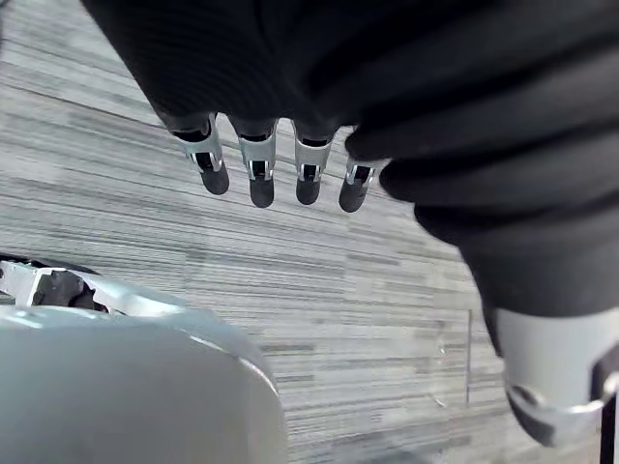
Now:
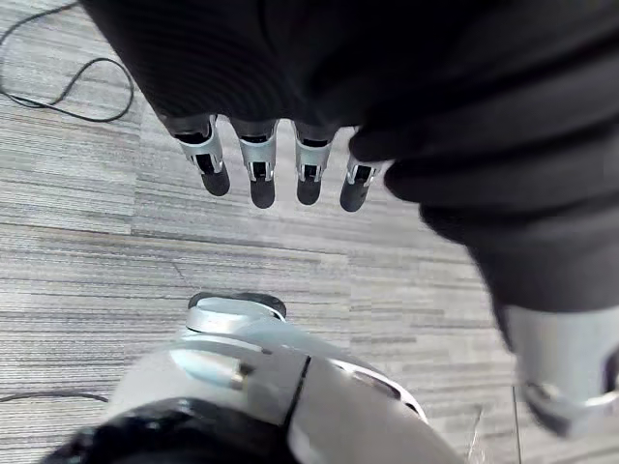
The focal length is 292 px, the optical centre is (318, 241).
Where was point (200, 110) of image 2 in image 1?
on the gripper
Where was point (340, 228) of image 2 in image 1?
hidden
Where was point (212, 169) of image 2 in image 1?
on the gripper
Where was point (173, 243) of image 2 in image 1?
hidden
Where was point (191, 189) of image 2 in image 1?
hidden
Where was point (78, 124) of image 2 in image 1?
out of view
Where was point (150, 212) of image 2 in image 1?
hidden
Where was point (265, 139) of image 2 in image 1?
on the gripper
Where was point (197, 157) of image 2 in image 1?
on the gripper
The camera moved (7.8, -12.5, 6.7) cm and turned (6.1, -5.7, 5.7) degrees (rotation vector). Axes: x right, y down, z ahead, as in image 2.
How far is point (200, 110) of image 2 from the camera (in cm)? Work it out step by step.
Match in image 1: it moves with the camera, so can't triangulate
Estimated depth ≈ 9.2 cm
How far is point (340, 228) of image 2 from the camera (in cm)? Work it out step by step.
Match in image 1: hidden, so can't triangulate
Estimated depth ≈ 70.4 cm
